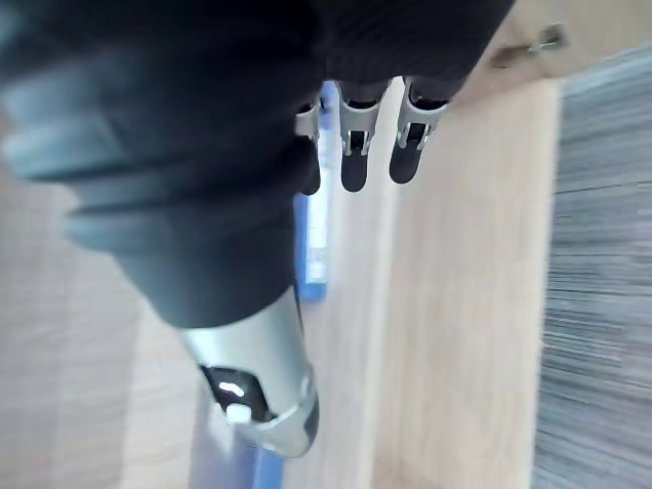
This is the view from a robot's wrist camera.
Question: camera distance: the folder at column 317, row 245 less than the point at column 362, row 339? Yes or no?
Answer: no

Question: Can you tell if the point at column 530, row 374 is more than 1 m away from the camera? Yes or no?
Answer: no

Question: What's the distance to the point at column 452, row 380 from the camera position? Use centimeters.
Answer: 61.6

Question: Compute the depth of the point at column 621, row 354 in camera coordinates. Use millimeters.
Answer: 492

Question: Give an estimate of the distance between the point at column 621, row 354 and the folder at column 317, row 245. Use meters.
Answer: 0.525

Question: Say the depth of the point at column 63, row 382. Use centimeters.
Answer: 41.2

